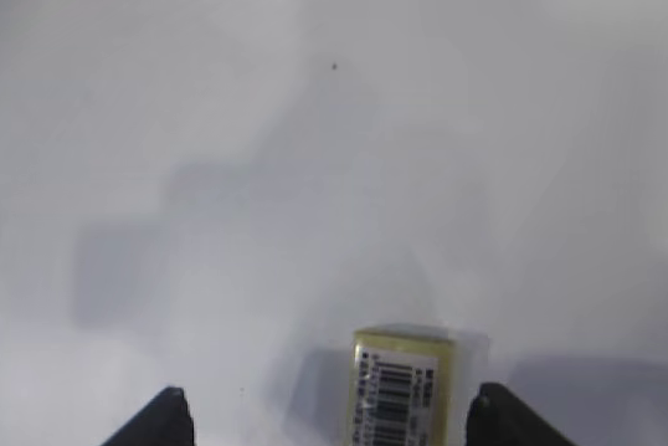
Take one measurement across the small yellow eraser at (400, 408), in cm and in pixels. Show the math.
Actual size ≈ 2.0 cm
Edge pixels: (347, 404), (449, 413)
Size in pixels = √((449 - 347)² + (413 - 404)²) = 102 px
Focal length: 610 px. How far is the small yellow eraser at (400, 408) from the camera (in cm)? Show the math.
Distance = focal length · actual size / size in pixels = 610 · 2.0 / 102 = 12.0 cm
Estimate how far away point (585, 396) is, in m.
0.130
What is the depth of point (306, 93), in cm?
14.1
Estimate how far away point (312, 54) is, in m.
0.141
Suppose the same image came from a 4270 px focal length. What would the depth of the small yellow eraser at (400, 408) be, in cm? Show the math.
Distance = focal length · actual size / size in pixels = 4270 · 2.0 / 102 = 83.7 cm
